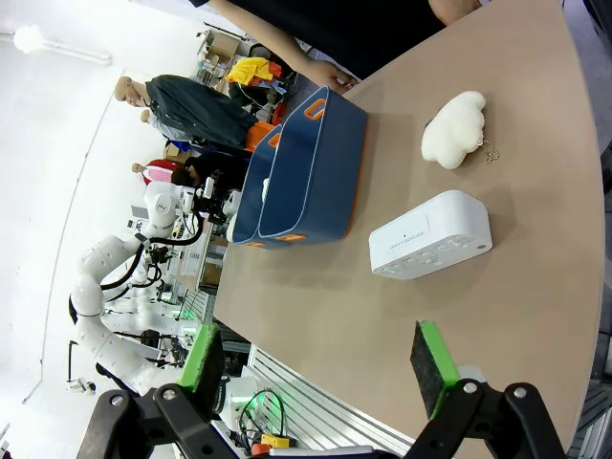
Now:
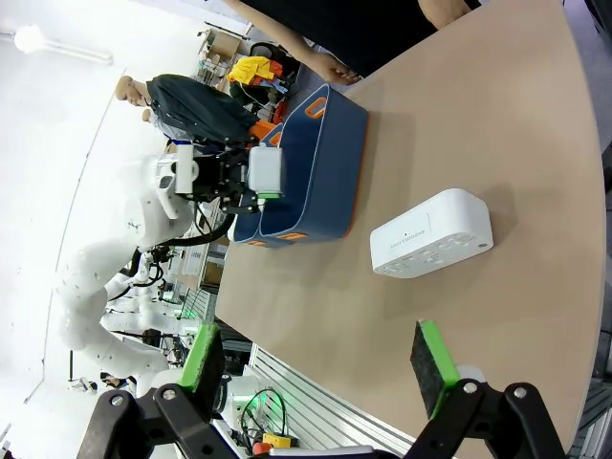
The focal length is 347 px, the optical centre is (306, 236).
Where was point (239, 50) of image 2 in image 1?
[238, 51]
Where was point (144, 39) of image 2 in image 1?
[144, 40]
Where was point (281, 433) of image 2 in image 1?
[280, 434]
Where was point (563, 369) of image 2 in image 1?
[562, 370]
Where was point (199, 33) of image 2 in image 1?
[198, 34]
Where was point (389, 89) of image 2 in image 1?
[389, 90]
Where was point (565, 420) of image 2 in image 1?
[565, 420]
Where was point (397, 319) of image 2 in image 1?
[396, 321]
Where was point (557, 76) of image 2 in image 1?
[557, 78]
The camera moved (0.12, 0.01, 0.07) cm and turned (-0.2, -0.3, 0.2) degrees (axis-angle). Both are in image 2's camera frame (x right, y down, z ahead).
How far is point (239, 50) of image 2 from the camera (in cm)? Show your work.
Match in image 1: (238, 51)
Lens distortion: too large to triangulate
Estimated depth ≈ 466.6 cm
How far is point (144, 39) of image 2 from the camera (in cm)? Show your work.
Match in image 1: (144, 40)
Lens distortion: too large to triangulate
Estimated depth ≈ 435.0 cm
